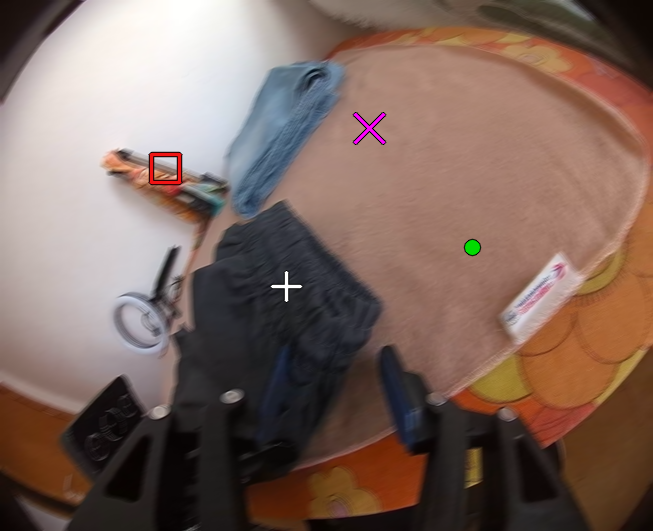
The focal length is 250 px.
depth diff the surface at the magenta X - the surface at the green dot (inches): 4
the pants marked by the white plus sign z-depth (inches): 6
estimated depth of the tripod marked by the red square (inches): 17
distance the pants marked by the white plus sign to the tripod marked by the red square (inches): 19
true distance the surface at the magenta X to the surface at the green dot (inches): 6
